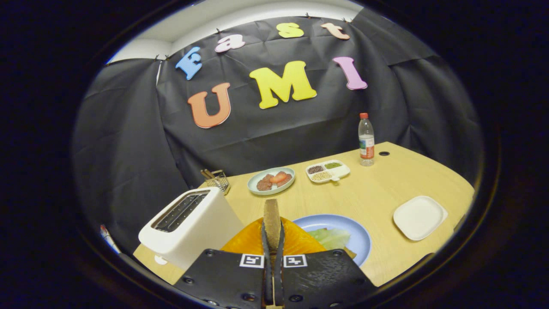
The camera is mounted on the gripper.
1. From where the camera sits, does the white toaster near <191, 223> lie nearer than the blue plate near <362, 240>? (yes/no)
Yes
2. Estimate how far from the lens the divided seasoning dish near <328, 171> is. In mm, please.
About 518 mm
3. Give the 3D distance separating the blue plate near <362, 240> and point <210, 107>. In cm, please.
About 102.5 cm
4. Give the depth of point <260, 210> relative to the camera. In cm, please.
About 38.6 cm
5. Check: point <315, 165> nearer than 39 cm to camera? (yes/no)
No
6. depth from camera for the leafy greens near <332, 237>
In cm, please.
About 19.8 cm
